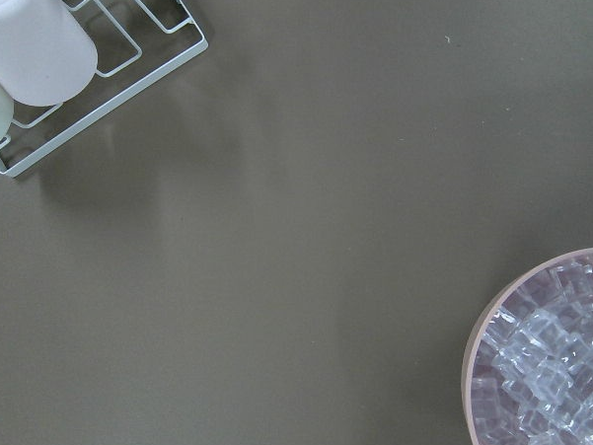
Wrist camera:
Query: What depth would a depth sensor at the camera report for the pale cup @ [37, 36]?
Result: 30 cm
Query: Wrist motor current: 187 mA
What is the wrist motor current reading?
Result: The wrist motor current is 187 mA.
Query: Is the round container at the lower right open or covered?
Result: Open at the top
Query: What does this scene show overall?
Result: A plain grey-brown surface is mostly empty. At the upper left is part of a white wire rack with pale, rounded items on it, and at the lower right is part of a round, pink-rimmed container holding many clear, ice-like pieces.
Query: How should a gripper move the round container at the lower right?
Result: Grip it securely and keep it level
